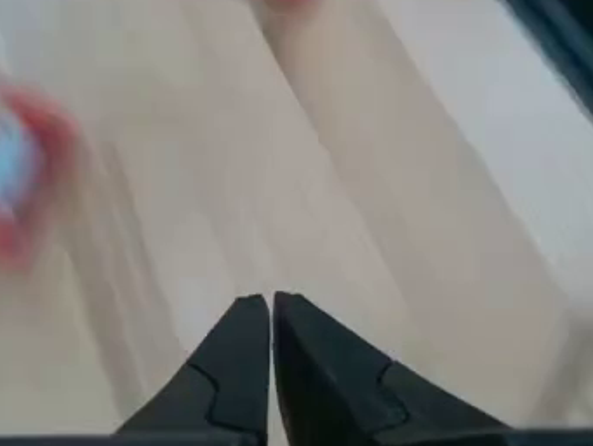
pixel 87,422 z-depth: 15.5 centimeters
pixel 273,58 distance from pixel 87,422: 13.8 centimeters
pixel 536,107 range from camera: 20.8 centimeters
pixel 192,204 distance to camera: 18.3 centimeters
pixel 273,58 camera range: 20.7 centimeters
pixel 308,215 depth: 18.5 centimeters
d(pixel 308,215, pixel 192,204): 3.8 centimeters
